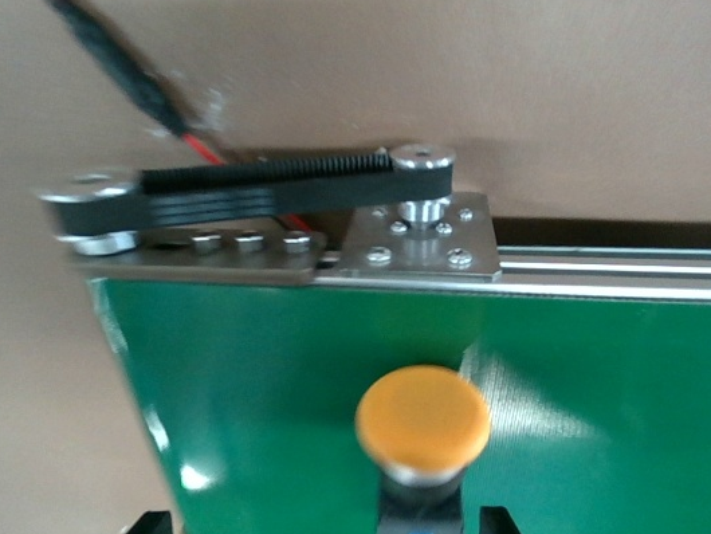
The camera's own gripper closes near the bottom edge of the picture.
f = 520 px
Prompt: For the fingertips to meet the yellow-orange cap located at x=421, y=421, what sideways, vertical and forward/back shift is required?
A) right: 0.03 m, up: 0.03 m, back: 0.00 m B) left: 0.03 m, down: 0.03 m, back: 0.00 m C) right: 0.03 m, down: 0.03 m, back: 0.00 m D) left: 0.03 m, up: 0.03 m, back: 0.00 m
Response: A)

